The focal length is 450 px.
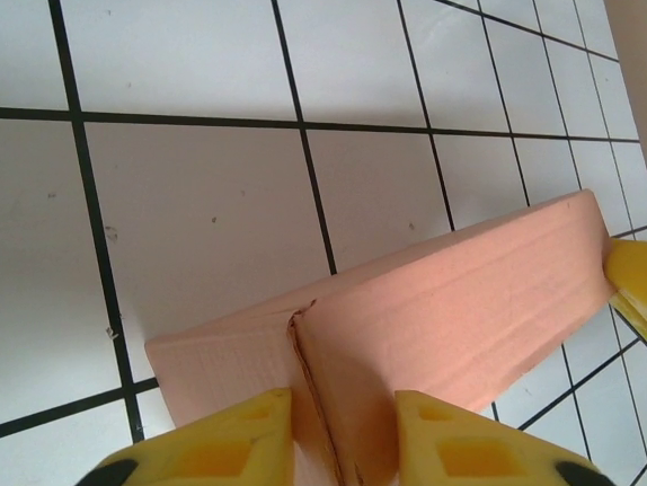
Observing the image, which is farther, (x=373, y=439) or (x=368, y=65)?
(x=368, y=65)

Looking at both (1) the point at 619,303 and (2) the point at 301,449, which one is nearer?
(2) the point at 301,449

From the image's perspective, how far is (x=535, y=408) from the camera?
0.296 m

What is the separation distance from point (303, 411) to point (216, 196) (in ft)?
0.403

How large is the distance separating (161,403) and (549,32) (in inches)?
18.13

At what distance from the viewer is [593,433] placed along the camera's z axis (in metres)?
0.334

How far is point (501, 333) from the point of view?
12.0 centimetres

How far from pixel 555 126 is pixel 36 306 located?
40.8 centimetres

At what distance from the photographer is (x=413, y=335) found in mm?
101

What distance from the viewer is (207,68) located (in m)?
0.199

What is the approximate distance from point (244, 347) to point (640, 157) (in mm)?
581

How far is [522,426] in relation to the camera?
28.3 centimetres

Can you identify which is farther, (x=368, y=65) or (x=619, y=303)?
(x=368, y=65)

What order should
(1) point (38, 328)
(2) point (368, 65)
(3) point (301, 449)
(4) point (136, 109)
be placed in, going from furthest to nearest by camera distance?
(2) point (368, 65) → (4) point (136, 109) → (1) point (38, 328) → (3) point (301, 449)

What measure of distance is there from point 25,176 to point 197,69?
0.273ft

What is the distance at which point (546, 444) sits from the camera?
0.221ft

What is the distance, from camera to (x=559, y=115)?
0.402m

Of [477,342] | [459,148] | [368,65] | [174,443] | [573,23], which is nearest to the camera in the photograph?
[174,443]

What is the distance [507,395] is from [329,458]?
236mm

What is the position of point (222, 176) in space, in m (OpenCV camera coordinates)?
(-0.043, -0.029, 0.194)

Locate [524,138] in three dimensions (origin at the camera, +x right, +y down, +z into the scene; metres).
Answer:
(0.163, -0.085, 0.357)

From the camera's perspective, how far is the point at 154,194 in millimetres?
175

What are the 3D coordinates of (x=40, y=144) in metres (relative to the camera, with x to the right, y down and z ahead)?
(-0.098, -0.034, 0.155)
